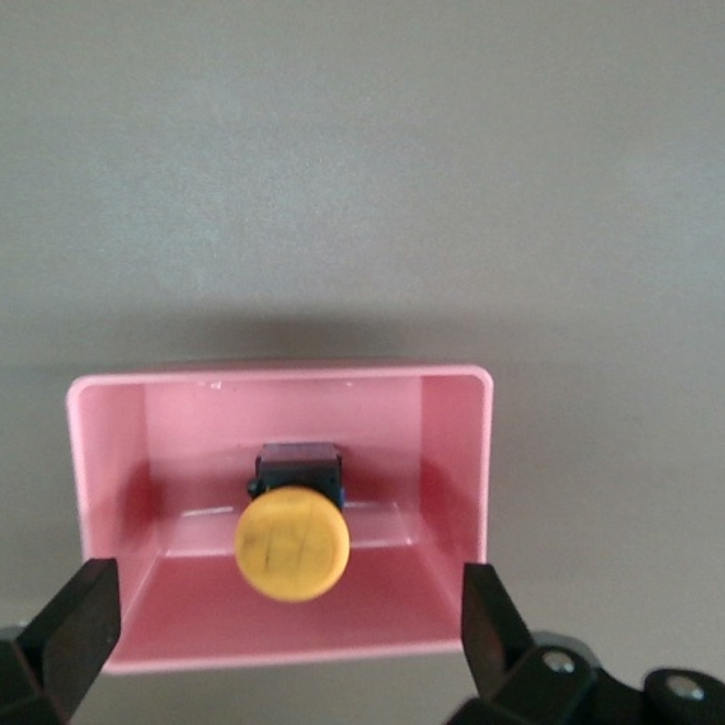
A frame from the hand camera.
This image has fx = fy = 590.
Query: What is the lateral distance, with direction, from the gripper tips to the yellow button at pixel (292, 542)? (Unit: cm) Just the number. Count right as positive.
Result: -0.3
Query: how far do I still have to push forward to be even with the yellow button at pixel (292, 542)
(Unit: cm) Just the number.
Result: 3.0
